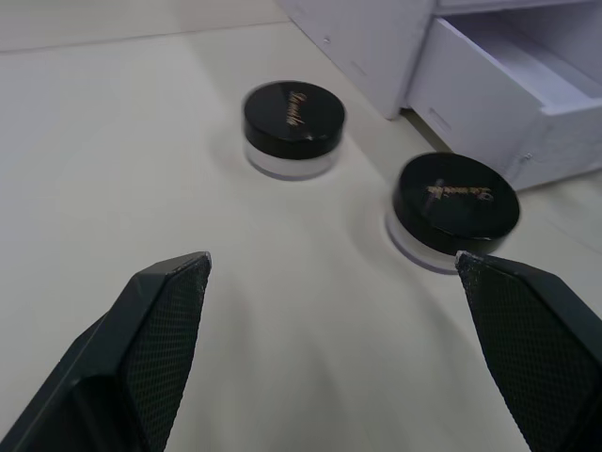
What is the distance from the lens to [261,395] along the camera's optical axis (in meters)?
0.119

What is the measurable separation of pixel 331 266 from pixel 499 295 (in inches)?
3.24

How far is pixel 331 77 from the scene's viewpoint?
259mm

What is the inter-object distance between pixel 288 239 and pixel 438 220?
0.064 meters

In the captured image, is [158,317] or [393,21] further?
[393,21]

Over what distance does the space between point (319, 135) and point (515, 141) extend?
0.088 meters

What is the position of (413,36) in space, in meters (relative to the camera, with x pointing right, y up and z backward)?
(0.061, 0.098, -0.192)

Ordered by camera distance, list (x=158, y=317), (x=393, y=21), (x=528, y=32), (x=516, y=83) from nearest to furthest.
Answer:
1. (x=158, y=317)
2. (x=516, y=83)
3. (x=393, y=21)
4. (x=528, y=32)

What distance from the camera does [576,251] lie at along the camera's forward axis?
0.169m

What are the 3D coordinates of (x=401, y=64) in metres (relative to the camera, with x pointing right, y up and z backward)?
(0.058, 0.089, -0.206)

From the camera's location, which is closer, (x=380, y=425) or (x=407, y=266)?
(x=380, y=425)

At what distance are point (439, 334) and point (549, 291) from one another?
0.073 meters

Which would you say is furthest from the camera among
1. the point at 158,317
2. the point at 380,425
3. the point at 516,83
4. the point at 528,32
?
the point at 528,32

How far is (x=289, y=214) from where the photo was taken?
0.578ft

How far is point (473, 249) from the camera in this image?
0.492ft

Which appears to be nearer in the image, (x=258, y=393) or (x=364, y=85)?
(x=258, y=393)

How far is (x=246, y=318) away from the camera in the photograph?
13.7cm

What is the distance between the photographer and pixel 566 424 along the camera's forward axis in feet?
0.203

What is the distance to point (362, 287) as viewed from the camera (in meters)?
0.153

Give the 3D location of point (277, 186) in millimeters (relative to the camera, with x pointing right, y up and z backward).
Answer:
(-10, 19, -187)

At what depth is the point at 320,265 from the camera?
15.9 centimetres

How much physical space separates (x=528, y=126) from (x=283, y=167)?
110 mm
